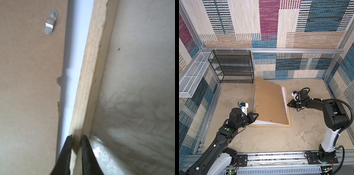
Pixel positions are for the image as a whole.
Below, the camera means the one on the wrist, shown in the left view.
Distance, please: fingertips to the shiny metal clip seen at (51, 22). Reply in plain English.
The separation between the fingertips and the shiny metal clip seen at (51, 22) measures 11.5 centimeters.
